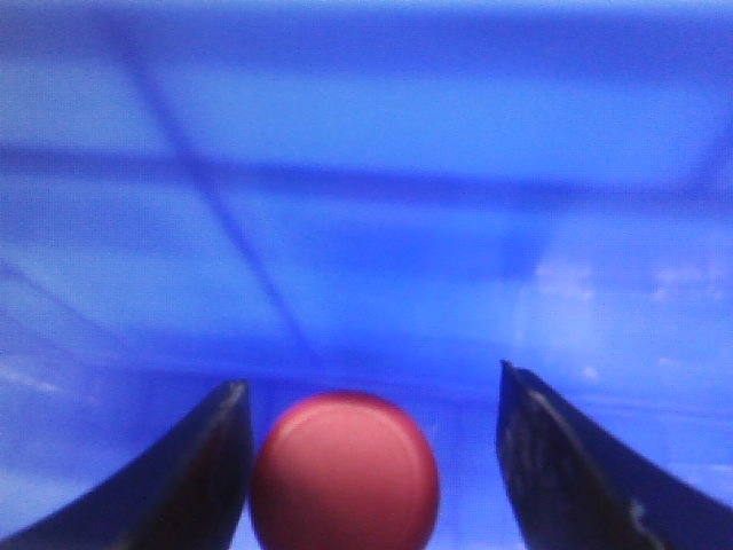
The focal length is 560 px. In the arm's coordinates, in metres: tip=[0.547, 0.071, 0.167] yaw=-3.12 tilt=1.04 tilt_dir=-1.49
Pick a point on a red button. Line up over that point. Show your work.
Red button: pixel (345, 472)
Where the gripper would land: (376, 424)
Gap right in the picture ~ -0.006 m
Gap up in the picture ~ -0.010 m
Picture right, in the arm's axes = (cos(yaw), sin(yaw)) = (cos(-3.12), sin(-3.12)) = (-1.000, -0.022)
Picture up, in the arm's axes = (-sin(yaw), cos(yaw)) = (0.022, -1.000)
Move = gap right * picture right + gap up * picture up = -0.006 * (-1.000, -0.022) + (-0.010) * (0.022, -1.000) = (0.006, 0.010) m
Goal = tip + move = (0.547, 0.071) + (0.006, 0.010) = (0.553, 0.081) m
Distance to move = sqrt(0.006**2 + 0.010**2) = 0.012 m
Lined up before moving (within 0.02 m)? 0.012 < 0.02, so yes
